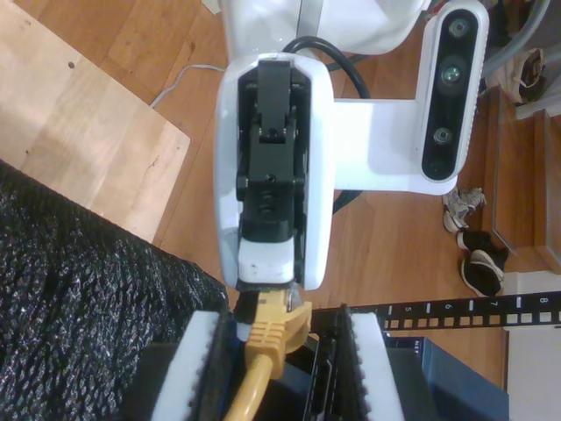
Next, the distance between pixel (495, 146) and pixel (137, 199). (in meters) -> 3.31m
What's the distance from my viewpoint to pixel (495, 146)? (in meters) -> 3.57m
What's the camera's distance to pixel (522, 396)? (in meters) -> 3.27m
